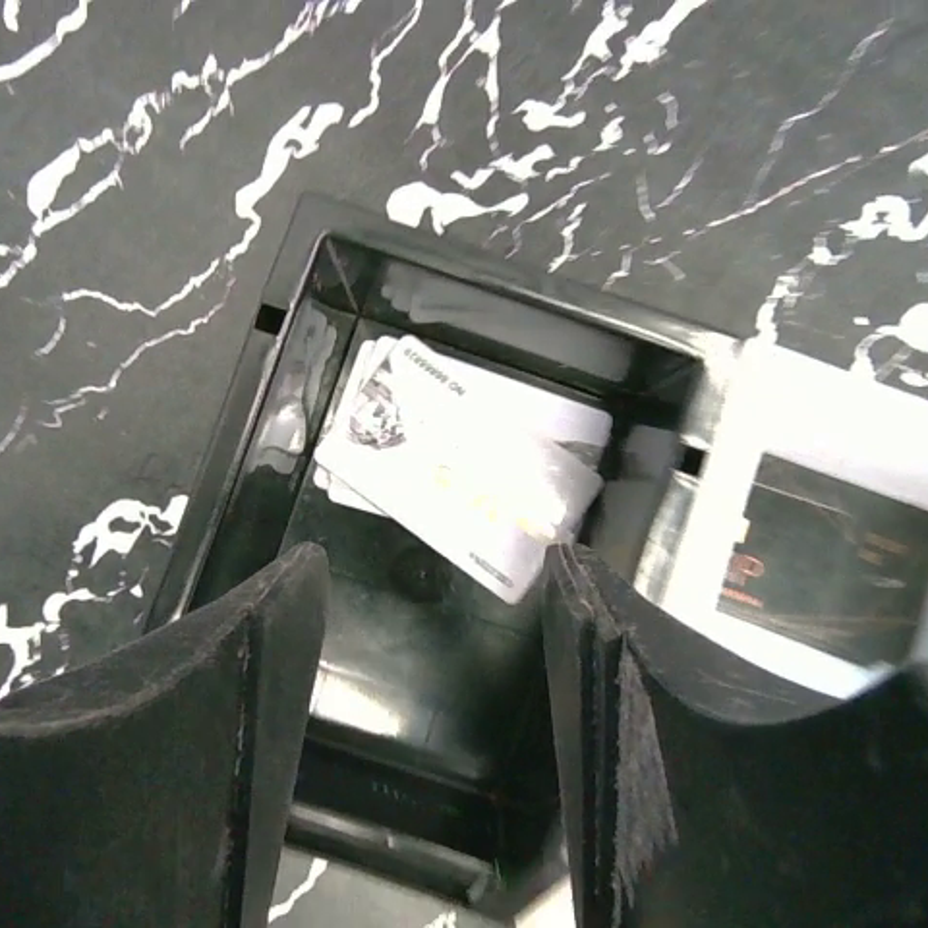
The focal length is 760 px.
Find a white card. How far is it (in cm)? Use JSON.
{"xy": [484, 492], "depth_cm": 26.1}
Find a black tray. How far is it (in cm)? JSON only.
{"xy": [428, 787], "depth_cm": 25.3}
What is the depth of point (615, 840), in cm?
9.1
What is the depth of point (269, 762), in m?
0.106
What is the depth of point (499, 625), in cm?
26.2
